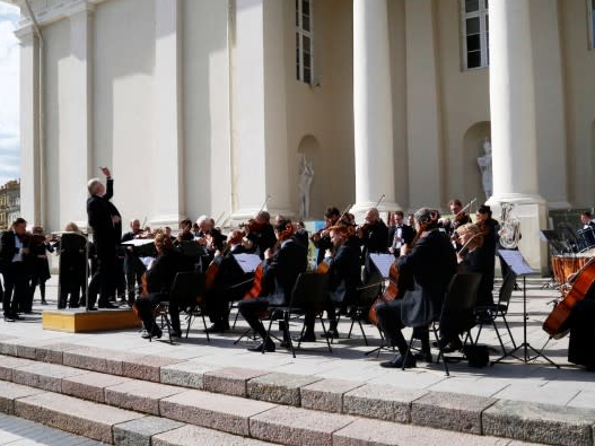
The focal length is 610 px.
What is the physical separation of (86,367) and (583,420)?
5176 millimetres

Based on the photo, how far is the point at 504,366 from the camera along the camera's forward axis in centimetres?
550

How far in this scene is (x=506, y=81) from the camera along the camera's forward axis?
1329 cm

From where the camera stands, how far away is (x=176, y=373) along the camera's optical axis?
5.76 meters

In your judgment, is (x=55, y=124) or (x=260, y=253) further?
(x=55, y=124)

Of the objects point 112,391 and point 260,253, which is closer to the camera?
point 112,391

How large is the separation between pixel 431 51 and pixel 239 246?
1191 cm

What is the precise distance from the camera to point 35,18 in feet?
81.4

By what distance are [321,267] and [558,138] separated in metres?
10.8

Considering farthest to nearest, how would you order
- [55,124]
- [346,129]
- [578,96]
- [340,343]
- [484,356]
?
[55,124]
[346,129]
[578,96]
[340,343]
[484,356]

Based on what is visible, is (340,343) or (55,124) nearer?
(340,343)

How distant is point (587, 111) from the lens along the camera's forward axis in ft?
52.5

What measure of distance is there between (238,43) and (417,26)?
17.6ft

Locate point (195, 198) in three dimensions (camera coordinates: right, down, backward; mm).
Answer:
(-3228, -785, -19718)

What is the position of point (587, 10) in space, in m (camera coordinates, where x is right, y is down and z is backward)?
(7.77, -5.68, -16.04)

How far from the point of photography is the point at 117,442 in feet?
16.4

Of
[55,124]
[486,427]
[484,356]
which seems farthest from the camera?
[55,124]

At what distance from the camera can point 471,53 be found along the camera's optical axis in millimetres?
18094

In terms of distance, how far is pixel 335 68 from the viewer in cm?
2077

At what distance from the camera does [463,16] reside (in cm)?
1805

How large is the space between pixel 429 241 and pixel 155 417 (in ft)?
9.41

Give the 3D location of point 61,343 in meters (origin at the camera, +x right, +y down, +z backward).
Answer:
(-2.92, 1.50, -7.69)

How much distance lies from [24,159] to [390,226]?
1805 cm
